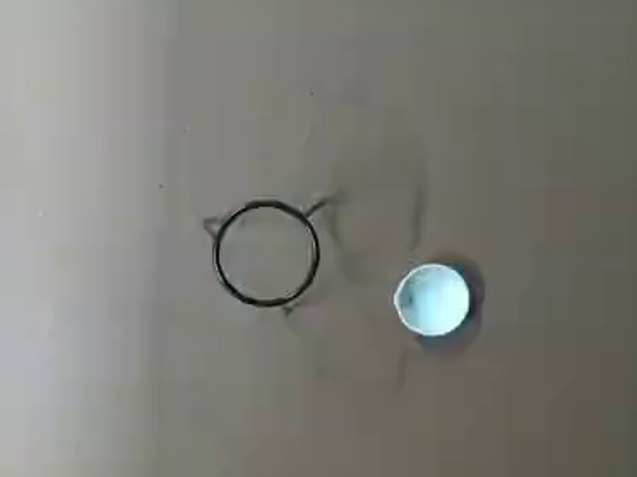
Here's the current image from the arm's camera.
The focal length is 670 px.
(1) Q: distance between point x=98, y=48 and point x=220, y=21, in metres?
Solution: The distance is about 0.115 metres.
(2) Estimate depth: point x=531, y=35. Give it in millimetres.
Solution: Looks like 638 millimetres.
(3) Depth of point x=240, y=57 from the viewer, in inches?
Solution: Depth: 24.5 inches.
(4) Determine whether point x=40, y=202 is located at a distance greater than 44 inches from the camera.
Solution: No
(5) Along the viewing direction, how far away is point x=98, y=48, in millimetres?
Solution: I'd estimate 612 millimetres.
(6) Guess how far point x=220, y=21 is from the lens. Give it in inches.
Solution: Roughly 24.4 inches from the viewpoint.
